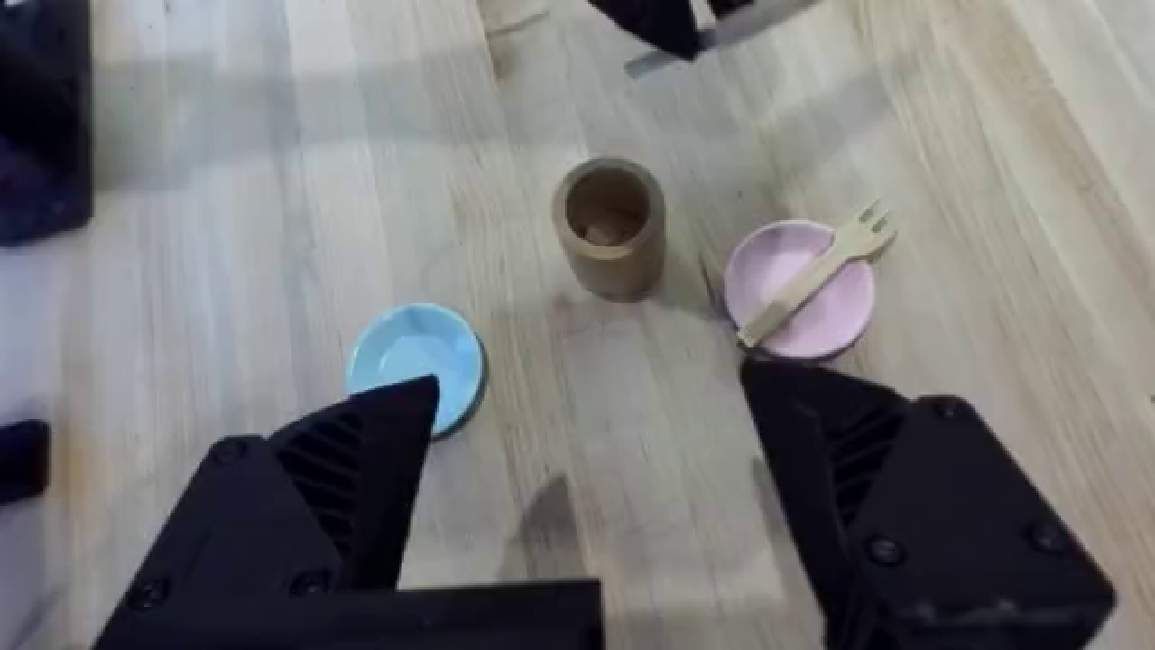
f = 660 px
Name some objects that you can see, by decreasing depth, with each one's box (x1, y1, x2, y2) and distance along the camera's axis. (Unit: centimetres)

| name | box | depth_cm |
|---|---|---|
| blue plate | [346, 303, 484, 437] | 38.7 |
| brown wooden cup | [552, 157, 666, 302] | 37.4 |
| pink plate | [725, 220, 875, 361] | 37.2 |
| wooden fork | [738, 202, 897, 348] | 35.6 |

